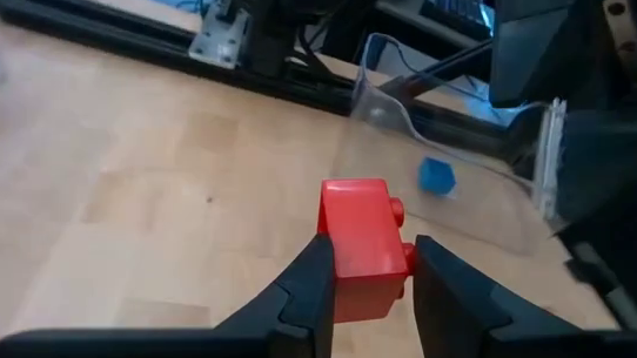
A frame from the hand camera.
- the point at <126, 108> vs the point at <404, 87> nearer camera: point at <126, 108>
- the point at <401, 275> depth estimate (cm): 9.5
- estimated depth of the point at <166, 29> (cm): 46.1
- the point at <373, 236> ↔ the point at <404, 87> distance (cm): 40.0
